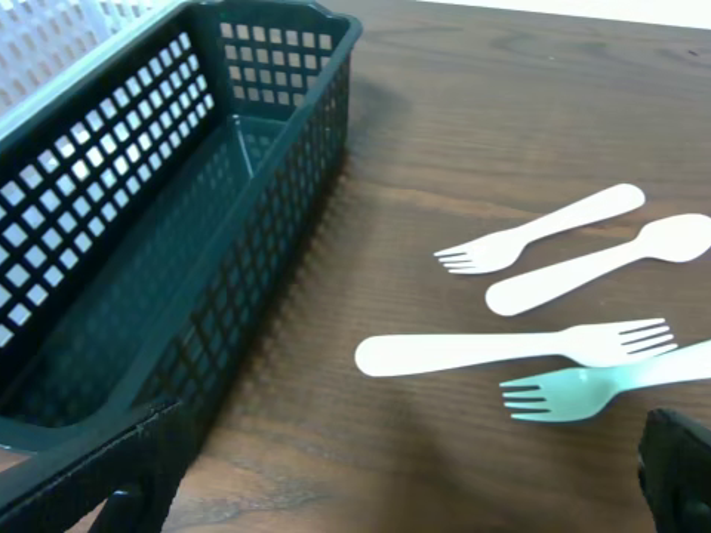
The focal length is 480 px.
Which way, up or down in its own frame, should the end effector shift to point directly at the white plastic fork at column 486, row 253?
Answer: down
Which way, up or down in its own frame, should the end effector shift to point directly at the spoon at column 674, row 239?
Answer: down
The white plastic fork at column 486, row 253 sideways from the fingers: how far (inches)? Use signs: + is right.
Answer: 1.7
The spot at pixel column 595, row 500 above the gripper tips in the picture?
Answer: no
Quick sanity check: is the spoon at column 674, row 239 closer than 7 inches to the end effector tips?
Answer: no
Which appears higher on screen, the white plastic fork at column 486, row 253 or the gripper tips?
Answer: the white plastic fork at column 486, row 253
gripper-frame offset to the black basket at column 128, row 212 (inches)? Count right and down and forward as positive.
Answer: -6.9, 0.8, 8.1
